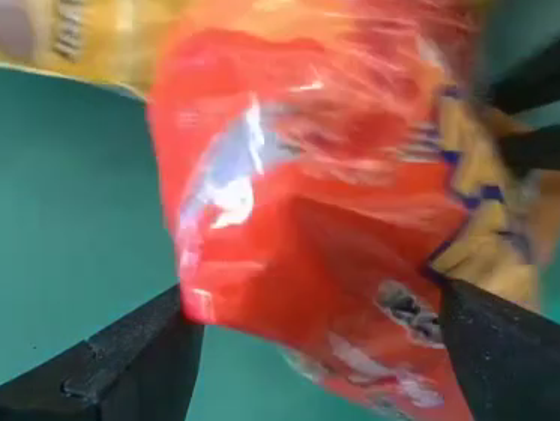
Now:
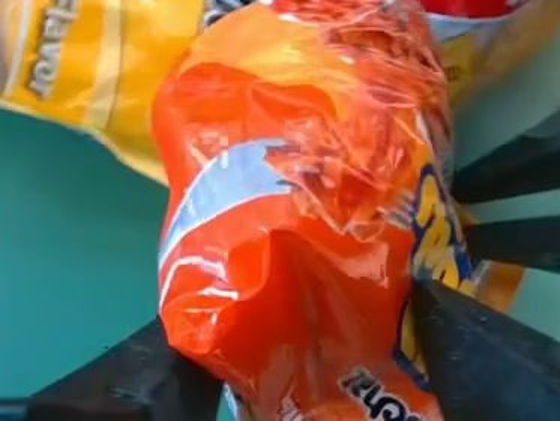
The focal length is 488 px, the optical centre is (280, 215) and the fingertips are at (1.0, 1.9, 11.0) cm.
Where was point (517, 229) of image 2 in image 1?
out of view
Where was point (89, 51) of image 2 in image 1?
[106, 9]
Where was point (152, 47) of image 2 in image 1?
out of view
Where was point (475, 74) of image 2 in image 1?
out of view
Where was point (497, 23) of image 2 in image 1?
out of view
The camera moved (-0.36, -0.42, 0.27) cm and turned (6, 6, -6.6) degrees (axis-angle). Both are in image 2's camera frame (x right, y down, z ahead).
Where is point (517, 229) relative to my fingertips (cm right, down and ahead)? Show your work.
Match in image 1: out of view, so can't triangulate
Depth: about 15.3 cm
Right of the camera = (x - centre x) * depth / focal length = (517 - 280) * 15.3 / 488 = 7.4 cm
Down from the camera = (y - centre y) * depth / focal length = (229 - 215) * 15.3 / 488 = 0.4 cm
Offset = (right, down, depth) - fingertips = (7.4, 0.4, 15.3) - (1.0, 1.9, 11.0) = (6.4, -1.5, 4.3) cm
Would closing now pinch that exact spot? no
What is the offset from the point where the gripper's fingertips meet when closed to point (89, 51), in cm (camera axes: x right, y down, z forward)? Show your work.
Match in image 1: (106, 9)
Lens distortion: small
With the camera's turn undone = (106, 9) rotated by (-6, -6, 6.6) degrees = (77, 39)
Parallax in x = 77 - 89 = -12 px
Pixels from centre = 77 - 280 = -203 px
Depth = (focal length * move right - pixels from centre * move ahead) / parallax = (488 * (-0.36) - (-203) * 0.27) / (-12) = (-175.68 - (-54.81)) / (-12) = -120.87 / (-12) = 10.1 cm
Right of the camera = (x - centre x) * depth / focal length = (89 - 280) * 10.1 / 488 = -4.0 cm
Down from the camera = (y - centre y) * depth / focal length = (51 - 215) * 10.1 / 488 = -3.4 cm
Offset = (right, down, depth) - fingertips = (-4.0, -3.4, 10.1) - (1.0, 1.9, 11.0) = (-5.0, -5.3, -0.9) cm
Would closing now pinch that exact spot? no
